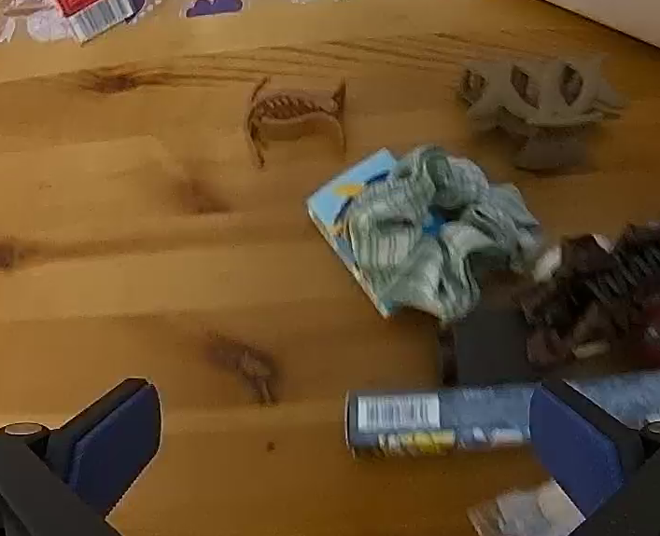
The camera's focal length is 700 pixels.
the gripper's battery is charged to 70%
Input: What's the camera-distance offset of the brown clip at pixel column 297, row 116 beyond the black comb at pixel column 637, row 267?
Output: 0.081 m
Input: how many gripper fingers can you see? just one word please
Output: two
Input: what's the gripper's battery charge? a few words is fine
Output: 70% charged
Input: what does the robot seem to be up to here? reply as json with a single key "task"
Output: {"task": "picking up or sorting small items on a table"}
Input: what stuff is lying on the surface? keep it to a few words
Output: hair clips, green scrunchie, blue boxes, red box
